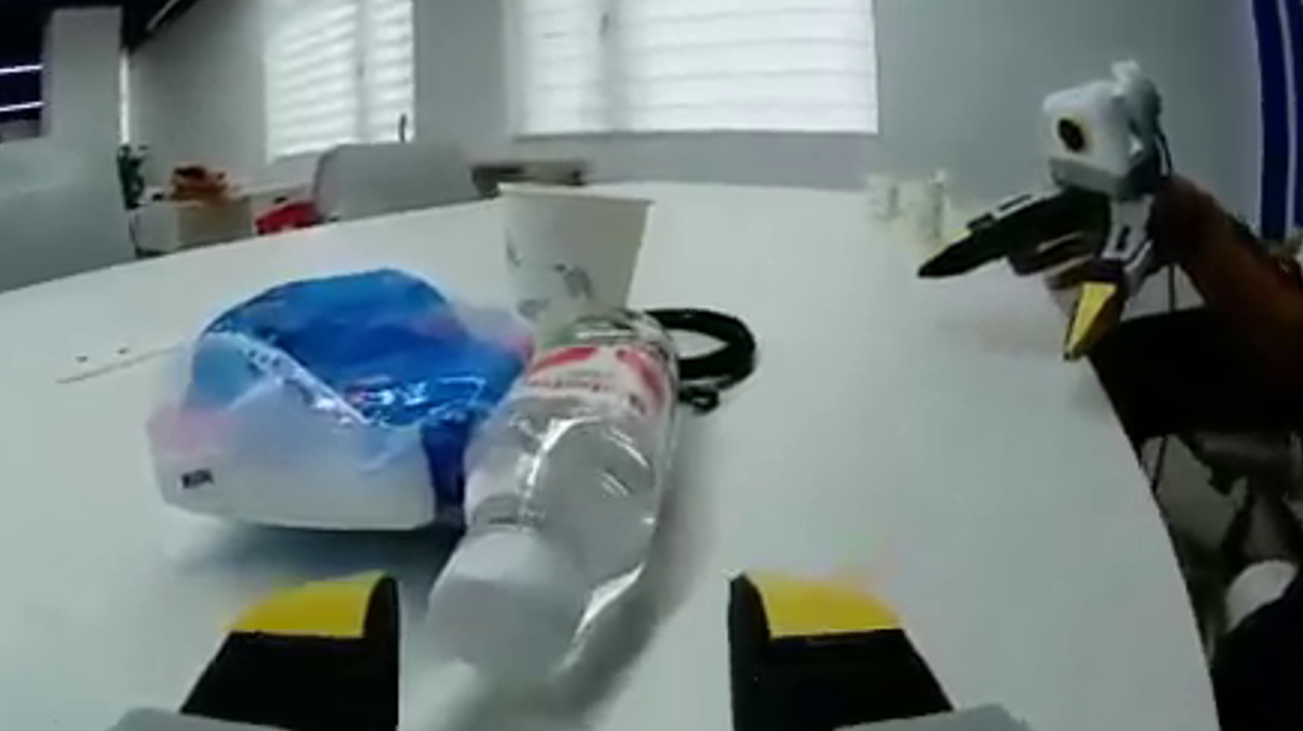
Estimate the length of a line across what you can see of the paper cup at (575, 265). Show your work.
Actual size ≈ 5.9 cm
Opposite edges: (507, 265), (633, 265)
Size in the image = 633 - 507 = 126 px
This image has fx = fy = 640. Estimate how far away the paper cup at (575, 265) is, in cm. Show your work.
Depth = focal length * actual size / size in the image = 640 * 5.9 / 126 = 30.0 cm
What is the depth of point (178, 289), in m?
0.611
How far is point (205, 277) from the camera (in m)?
0.672
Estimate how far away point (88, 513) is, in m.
0.190
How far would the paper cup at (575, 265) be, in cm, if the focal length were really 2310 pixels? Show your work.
Depth = focal length * actual size / size in the image = 2310 * 5.9 / 126 = 108.2 cm
